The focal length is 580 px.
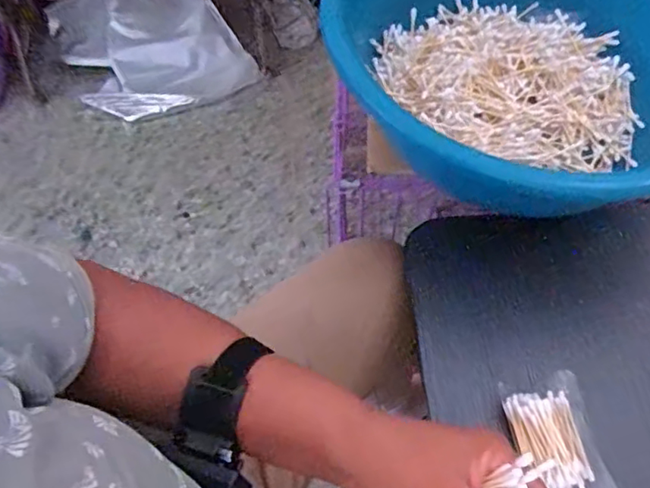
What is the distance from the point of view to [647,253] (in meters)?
0.57

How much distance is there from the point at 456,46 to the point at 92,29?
0.93 metres

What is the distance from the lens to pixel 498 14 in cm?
66.0

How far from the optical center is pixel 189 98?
1.27 m

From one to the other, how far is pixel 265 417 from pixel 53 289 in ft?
0.45

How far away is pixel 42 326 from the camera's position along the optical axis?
295 millimetres

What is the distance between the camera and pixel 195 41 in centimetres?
128.2

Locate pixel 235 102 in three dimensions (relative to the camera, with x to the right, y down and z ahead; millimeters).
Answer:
(-194, -308, 1300)

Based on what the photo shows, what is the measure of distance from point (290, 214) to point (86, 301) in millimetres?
833

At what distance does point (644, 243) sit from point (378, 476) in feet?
1.36

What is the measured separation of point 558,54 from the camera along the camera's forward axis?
2.027 ft

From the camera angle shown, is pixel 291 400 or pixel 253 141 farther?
pixel 253 141

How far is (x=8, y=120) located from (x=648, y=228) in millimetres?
1225

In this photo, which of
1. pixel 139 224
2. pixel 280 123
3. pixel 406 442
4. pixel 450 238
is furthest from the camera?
pixel 280 123

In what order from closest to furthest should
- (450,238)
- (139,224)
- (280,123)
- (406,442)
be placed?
(406,442)
(450,238)
(139,224)
(280,123)

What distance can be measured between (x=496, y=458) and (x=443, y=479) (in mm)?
31

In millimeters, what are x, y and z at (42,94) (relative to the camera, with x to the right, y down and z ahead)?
(-605, -320, 1304)

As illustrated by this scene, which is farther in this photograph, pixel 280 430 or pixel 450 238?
pixel 450 238

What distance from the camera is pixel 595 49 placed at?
667 mm

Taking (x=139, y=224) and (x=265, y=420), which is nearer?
(x=265, y=420)

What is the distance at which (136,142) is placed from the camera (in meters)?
1.23

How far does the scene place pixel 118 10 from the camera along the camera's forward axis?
127.5cm

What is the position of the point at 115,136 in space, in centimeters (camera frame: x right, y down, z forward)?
(-43.1, -22.1, 124.4)
